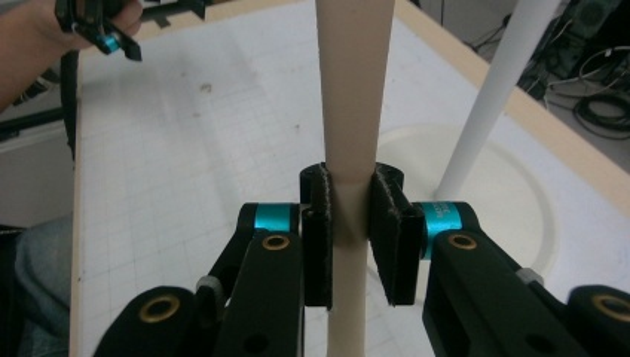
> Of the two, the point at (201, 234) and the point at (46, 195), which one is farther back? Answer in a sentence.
The point at (46, 195) sits farther back.
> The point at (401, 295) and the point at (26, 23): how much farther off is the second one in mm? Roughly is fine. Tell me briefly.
About 279 mm.
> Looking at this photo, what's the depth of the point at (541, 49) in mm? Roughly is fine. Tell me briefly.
About 1453 mm from the camera.
